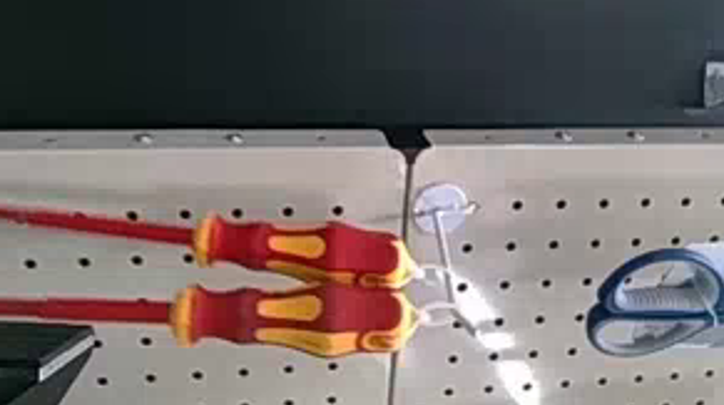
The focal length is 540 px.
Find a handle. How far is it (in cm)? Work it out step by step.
Pixel: (332, 321)
Endpoints: (172, 320), (416, 320)
Span in pixels = 416 − 172 = 244 px
Real span ≈ 10.0 cm
Distance from the camera = focal length × real span / span in pixels = 540 × 10.0 / 244 = 22.1 cm
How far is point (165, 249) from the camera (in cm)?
31.1
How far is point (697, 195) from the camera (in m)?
0.35
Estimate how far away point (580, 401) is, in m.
0.40
